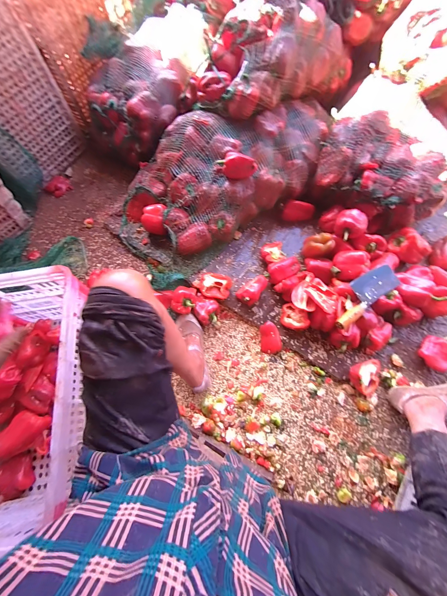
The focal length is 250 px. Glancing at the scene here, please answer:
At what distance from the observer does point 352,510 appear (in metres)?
0.426

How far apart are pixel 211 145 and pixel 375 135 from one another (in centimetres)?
51.8

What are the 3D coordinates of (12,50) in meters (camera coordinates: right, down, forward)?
(-0.676, -0.793, 0.766)

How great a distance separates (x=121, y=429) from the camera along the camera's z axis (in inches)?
15.27

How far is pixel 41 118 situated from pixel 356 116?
1163 millimetres

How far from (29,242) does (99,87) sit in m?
0.659

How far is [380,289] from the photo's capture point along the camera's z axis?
0.734 metres

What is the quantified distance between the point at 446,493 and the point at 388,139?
0.920m

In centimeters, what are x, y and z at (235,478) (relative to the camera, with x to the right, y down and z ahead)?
(1.8, 28.8, 39.8)

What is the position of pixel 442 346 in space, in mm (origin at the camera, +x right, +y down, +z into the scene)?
(650, 143, 743)

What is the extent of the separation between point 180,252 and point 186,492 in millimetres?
672

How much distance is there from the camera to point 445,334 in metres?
0.804

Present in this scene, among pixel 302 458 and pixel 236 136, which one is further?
pixel 236 136

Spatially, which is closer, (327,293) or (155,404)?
(155,404)

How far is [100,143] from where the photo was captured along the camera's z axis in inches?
39.60

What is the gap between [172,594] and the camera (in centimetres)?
19.4

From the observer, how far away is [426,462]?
0.486 meters

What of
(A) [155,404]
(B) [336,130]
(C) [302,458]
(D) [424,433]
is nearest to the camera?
(A) [155,404]

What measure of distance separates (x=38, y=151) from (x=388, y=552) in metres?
1.475

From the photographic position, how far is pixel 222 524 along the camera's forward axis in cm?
26.8

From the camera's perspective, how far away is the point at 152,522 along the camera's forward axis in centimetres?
25.8

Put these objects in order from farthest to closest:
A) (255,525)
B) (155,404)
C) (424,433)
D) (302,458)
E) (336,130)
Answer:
(336,130), (302,458), (424,433), (155,404), (255,525)

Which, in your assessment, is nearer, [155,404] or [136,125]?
[155,404]
